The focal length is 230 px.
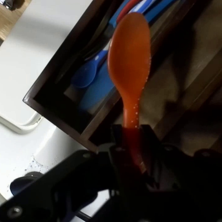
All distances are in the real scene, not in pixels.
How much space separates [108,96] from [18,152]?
143mm

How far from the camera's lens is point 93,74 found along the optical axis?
9.92 inches

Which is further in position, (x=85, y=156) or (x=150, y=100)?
(x=150, y=100)

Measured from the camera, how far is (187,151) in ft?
0.94

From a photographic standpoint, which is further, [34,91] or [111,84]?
[111,84]

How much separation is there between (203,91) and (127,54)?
12.3 centimetres

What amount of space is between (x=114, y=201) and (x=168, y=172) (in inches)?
1.32

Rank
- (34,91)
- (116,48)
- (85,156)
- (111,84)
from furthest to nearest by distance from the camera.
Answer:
(111,84) > (34,91) > (116,48) > (85,156)

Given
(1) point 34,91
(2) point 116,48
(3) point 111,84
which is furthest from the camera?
(3) point 111,84

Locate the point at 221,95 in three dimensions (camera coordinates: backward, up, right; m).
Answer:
(-0.282, 0.018, 0.130)

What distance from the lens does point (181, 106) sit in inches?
10.34

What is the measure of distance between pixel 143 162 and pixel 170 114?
5.09 inches

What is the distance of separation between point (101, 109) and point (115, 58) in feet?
0.30

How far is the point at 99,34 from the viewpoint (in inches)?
9.76

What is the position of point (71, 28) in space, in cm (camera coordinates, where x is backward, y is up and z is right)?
(-29.3, 10.8, -5.2)

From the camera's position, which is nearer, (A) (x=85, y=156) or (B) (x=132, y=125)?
(A) (x=85, y=156)

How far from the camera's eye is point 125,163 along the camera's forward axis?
10.8 cm

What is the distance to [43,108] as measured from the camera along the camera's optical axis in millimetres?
226

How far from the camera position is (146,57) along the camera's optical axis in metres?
0.16

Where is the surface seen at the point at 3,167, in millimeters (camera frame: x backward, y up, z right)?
(-294, -77, -145)

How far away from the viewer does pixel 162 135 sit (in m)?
0.26

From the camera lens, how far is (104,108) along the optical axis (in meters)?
0.23

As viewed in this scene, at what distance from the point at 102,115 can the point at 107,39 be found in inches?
3.29
